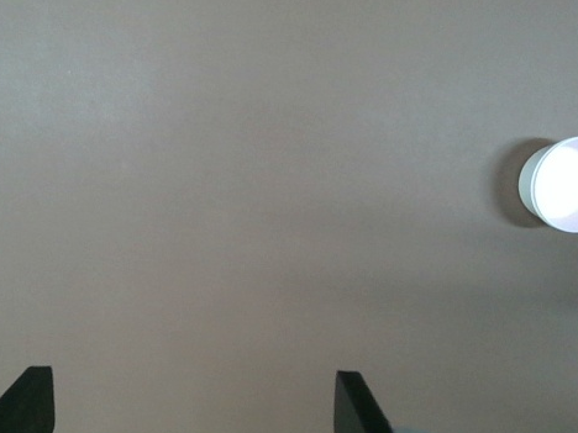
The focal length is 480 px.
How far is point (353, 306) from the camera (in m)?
0.65
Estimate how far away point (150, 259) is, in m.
0.64
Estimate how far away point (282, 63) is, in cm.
60.5
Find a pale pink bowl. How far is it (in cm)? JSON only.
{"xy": [571, 184], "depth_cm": 61.0}
